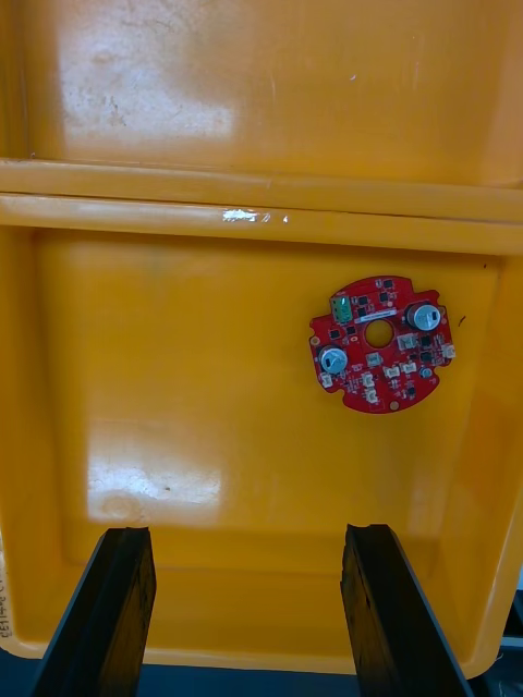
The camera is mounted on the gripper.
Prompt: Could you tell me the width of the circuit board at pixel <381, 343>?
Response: 9.1 centimeters.

